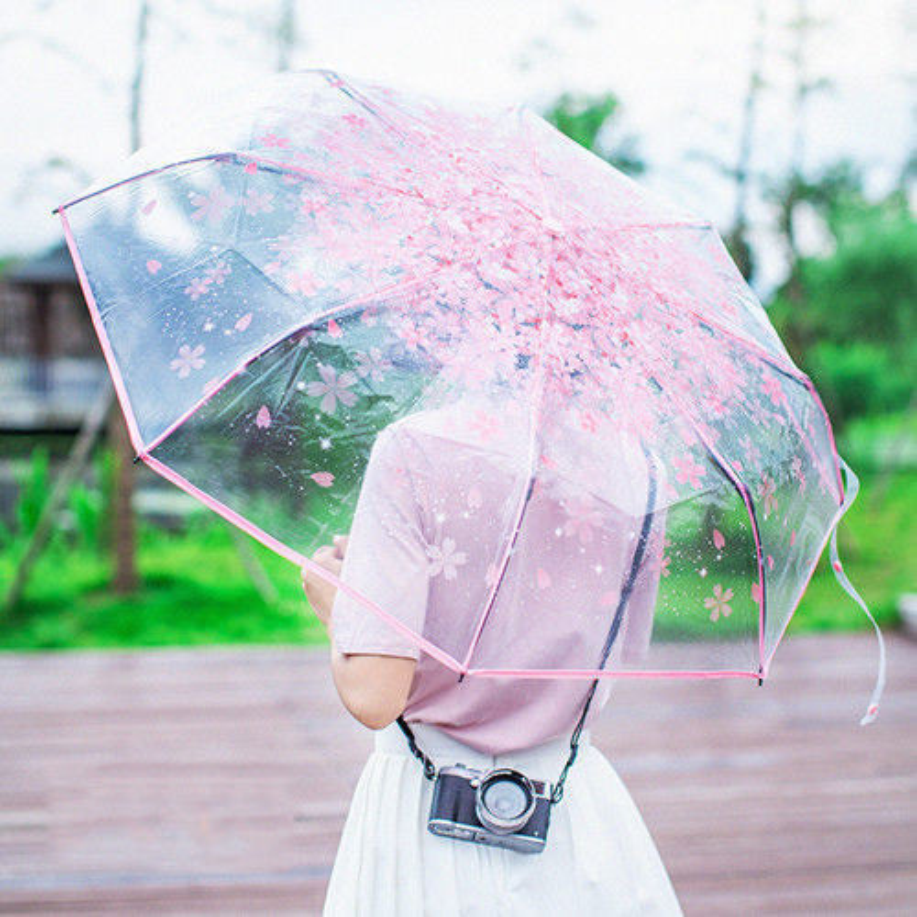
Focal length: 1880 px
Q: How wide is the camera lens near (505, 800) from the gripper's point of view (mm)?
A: 59
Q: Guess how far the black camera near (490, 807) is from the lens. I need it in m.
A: 1.919
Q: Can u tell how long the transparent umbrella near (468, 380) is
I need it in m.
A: 0.975
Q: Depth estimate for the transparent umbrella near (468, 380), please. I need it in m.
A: 1.937
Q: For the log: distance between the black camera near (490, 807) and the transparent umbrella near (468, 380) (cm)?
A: 43.8
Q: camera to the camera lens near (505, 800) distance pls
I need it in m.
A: 1.929
